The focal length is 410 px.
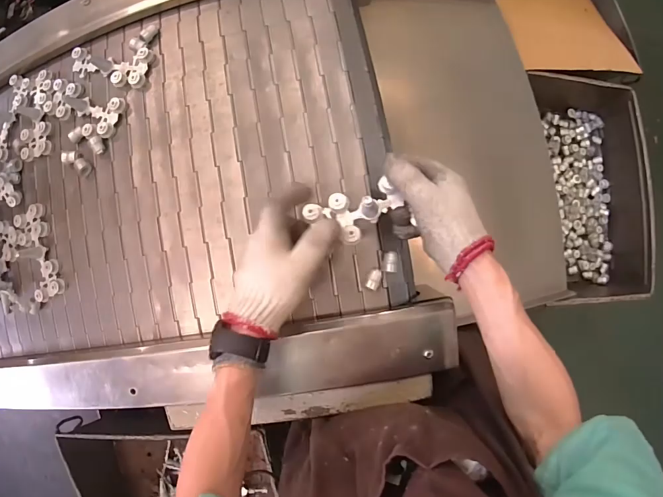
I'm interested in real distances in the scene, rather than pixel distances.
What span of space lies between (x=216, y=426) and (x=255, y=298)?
0.136 meters

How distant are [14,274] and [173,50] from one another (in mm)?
454

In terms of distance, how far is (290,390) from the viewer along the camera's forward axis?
515mm

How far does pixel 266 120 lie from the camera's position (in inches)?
20.50

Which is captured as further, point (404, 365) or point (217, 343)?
point (404, 365)

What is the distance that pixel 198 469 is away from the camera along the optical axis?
337 mm

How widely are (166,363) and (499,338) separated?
417 millimetres

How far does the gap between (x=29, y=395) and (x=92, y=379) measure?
15.7cm

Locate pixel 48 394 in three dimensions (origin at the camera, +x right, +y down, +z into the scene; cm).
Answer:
(-45.3, 22.8, 50.3)

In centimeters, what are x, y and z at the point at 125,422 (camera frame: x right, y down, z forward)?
(-49.5, 41.5, 82.3)

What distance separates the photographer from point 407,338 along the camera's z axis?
489 millimetres

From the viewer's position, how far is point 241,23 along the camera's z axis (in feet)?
1.695

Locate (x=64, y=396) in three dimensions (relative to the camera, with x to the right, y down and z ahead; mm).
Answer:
(-417, 225, 502)

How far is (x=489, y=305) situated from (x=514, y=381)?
8.3 centimetres

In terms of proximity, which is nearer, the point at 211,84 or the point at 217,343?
the point at 217,343

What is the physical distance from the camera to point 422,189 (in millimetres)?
415

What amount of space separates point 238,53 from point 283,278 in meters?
0.340

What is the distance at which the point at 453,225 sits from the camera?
398 millimetres

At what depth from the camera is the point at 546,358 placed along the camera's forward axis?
0.352 meters

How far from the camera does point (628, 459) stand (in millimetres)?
191
